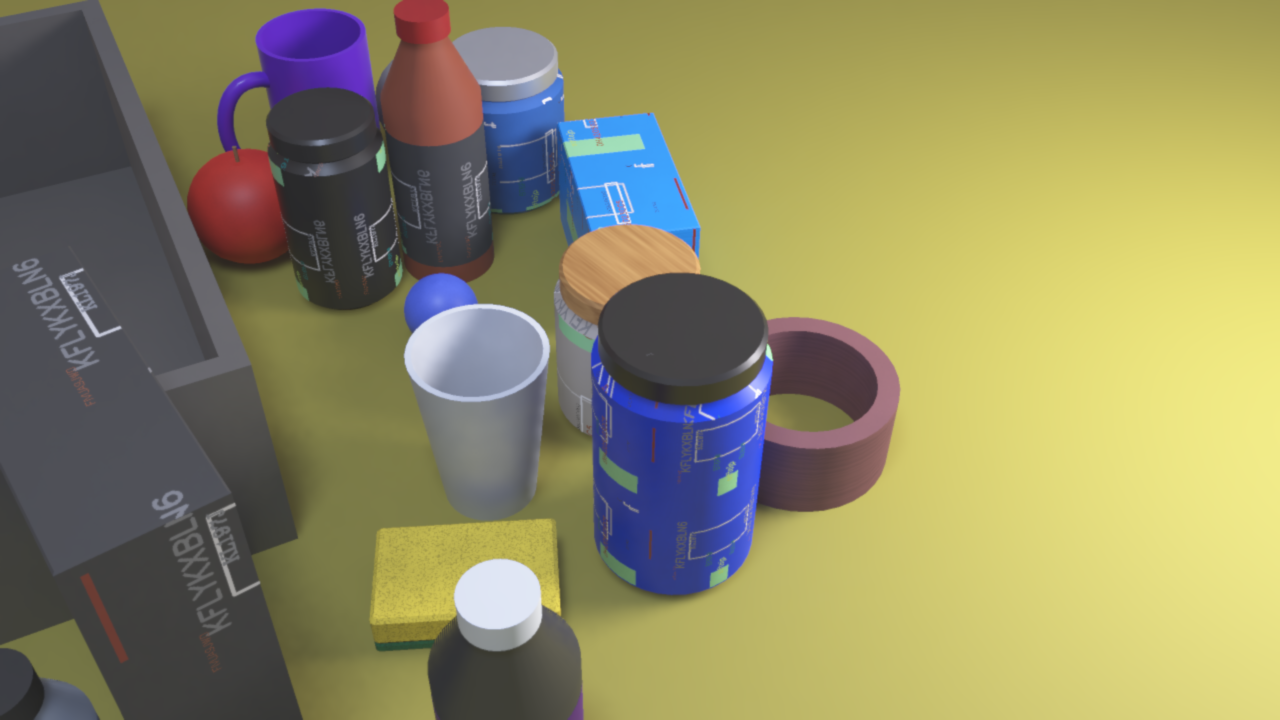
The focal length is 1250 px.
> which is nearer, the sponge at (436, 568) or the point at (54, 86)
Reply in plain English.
The sponge at (436, 568) is nearer the lens.
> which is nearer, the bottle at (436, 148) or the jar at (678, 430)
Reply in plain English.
The jar is nearer the lens.
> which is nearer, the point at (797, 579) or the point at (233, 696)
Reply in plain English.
The point at (233, 696) is nearer the lens.
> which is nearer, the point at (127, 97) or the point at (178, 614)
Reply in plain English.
The point at (178, 614) is nearer the lens.
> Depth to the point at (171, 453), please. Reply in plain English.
Somewhere near 15.5 inches.
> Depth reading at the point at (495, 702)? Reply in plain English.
Depth: 17.5 inches.
